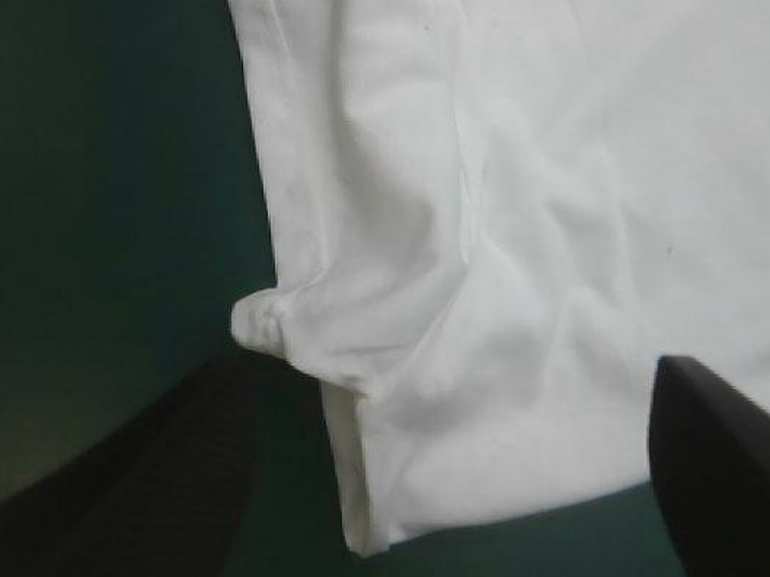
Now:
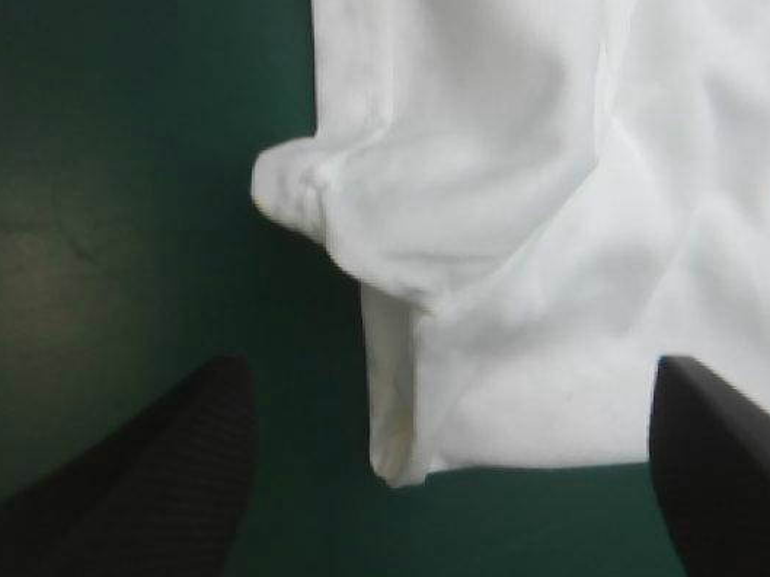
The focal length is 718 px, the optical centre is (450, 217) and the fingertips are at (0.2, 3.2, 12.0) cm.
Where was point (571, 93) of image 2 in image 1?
[438, 224]
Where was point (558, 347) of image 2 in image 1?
[478, 421]
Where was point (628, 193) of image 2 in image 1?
[506, 292]
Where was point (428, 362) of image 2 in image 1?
[370, 435]
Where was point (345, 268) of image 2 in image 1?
[300, 369]
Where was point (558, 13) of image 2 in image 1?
[425, 174]
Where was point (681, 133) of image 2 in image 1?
[539, 244]
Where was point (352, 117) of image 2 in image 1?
[301, 268]
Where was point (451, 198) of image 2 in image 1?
[369, 308]
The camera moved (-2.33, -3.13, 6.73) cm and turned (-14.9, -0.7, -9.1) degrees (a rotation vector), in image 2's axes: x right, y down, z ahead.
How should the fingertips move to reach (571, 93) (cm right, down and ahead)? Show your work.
Same point in image 1: (438, 224)
Lens distortion: small
With the camera's turn undone = (438, 224) rotated by (14.9, 0.7, 9.1) degrees = (461, 33)
Parallax in x = 461 - 571 = -110 px
Pixels from centre = 461 - 450 = 11 px
Depth = (focal length * move right - pixels from centre * move ahead) / parallax = (718 * (-2.33) - 11 * 6.73) / (-110) = (-1672.94 - 74.03) / (-110) = -1746.97 / (-110) = 15.9 cm
Right of the camera = (x - centre x) * depth / focal length = (571 - 450) * 15.9 / 718 = 2.7 cm
Down from the camera = (y - centre y) * depth / focal length = (93 - 217) * 15.9 / 718 = -2.7 cm
From the fingertips = (right, down, depth) - fingertips = (2.7, -2.7, 15.9) - (0.2, 3.2, 12.0) = (2.5, -5.9, 3.9) cm
Between the fingers? no
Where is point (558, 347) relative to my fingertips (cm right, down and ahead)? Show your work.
Same point in image 1: (478, 421)
Lens distortion: small
With the camera's turn undone = (478, 421) rotated by (14.9, 0.7, 9.1) degrees = (469, 232)
Parallax in y = 232 - 347 = -115 px
Pixels from centre = 232 - 217 = 15 px
Depth = (focal length * move down - pixels from centre * move ahead) / parallax = (718 * (-3.13) - 15 * 6.73) / (-115) = (-2247.34 - 100.95) / (-115) = -2348.29 / (-115) = 20.4 cm
Right of the camera = (x - centre x) * depth / focal length = (558 - 450) * 20.4 / 718 = 3.1 cm
Down from the camera = (y - centre y) * depth / focal length = (347 - 217) * 20.4 / 718 = 3.7 cm
From the fingertips = (right, down, depth) - fingertips = (3.1, 3.7, 20.4) - (0.2, 3.2, 12.0) = (2.9, 0.5, 8.4) cm
Between the fingers? no
